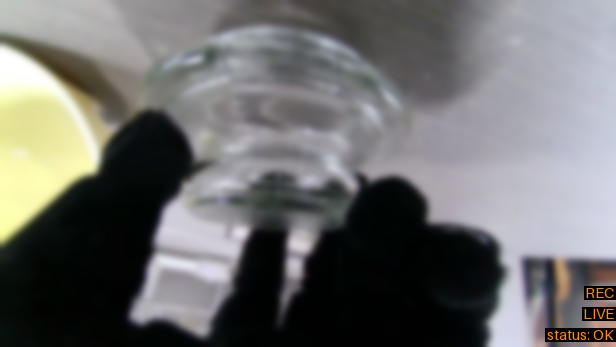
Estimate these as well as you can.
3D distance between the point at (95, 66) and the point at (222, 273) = 41.2 cm.
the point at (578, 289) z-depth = 71.5 cm.
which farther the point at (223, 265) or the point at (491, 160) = The point at (223, 265).
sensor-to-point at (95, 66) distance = 12.1 cm.
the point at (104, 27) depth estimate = 9.5 cm.
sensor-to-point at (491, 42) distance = 7.2 cm.
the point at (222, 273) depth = 47.0 cm.
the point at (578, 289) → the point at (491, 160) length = 93.6 cm.
